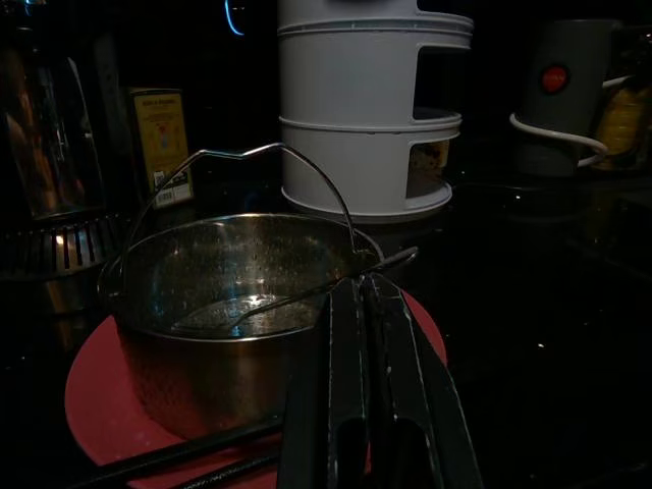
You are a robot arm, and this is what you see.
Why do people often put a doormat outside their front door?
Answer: It lets people wipe dirt and water off their shoes before they come inside.
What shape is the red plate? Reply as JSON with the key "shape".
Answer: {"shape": "round"}
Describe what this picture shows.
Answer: In a dimly lit scene, a dark gripper reaches toward a metal pot with a raised wire handle on a red plate, with a white stacked container behind it.
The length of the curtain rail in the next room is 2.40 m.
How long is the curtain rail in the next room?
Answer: The curtain rail is 2.40 m long.
Tell me the depth offset from the surface at 32,254 to the surface at 402,41. I need it in centimeters.
Answer: about 6.5 cm
dist the surface at 32,254 to the surface at 194,474? I need it in centimeters.
Answer: about 28.4 cm
Compare the depth of the pot at 233,294 and the surface at 172,120; which is closer to the camera?
Answer: the pot at 233,294
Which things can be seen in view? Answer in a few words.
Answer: Metal pot, red plate, white stacked container, yellow box, dark gripper
